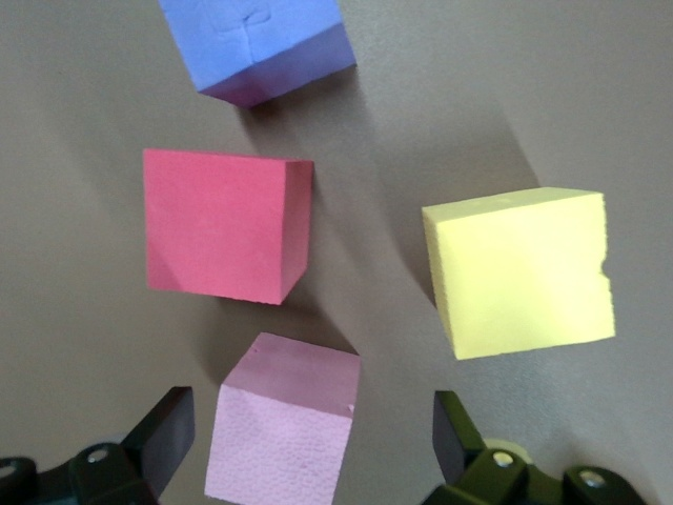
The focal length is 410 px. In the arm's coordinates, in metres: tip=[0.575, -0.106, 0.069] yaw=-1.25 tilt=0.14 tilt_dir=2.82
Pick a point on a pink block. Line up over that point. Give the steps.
Pink block: pixel (282, 432)
Spot straight below the gripper: (332, 338)
Gap right in the image ≈ -0.016 m
Gap up in the image ≈ -0.018 m
Image right, in the arm's axes = (cos(yaw), sin(yaw)) = (cos(-1.25), sin(-1.25)) = (0.315, -0.949)
Image up, in the arm's axes = (-sin(yaw), cos(yaw)) = (0.949, 0.315)
Move = gap right × image right + gap up × image up = -0.016 × (0.315, -0.949) + (-0.018) × (0.949, 0.315) = (-0.022, 0.010) m
New position = tip + move = (0.575, -0.106) + (-0.022, 0.010) = (0.553, -0.096) m
Length of the move = √((-0.022)² + 0.010²) = 0.024 m
Lined up before moving (within 0.02 m)? 0.024 ≥ 0.02, so no
